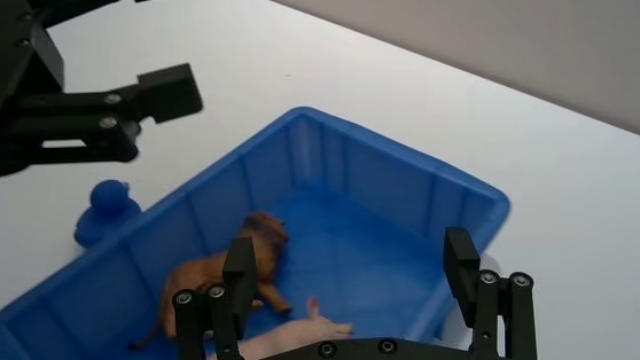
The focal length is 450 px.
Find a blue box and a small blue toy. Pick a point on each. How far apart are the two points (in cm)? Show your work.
Blue box: pixel (365, 203), depth ≈ 35.8 cm
Small blue toy: pixel (112, 206), depth ≈ 33.0 cm
Difference across the image ≈ 18.7 cm
Depth difference = 35.8 - 33.0 = 2.8 cm
Total distance = sqrt(difference across the image^2 + depth difference^2) = sqrt(18.7^2 + 2.8^2) = 18.9 cm
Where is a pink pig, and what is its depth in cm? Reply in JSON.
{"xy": [294, 335], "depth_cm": 25.5}
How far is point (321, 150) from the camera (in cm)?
35.8
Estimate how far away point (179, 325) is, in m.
0.140
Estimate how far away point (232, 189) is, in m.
0.317
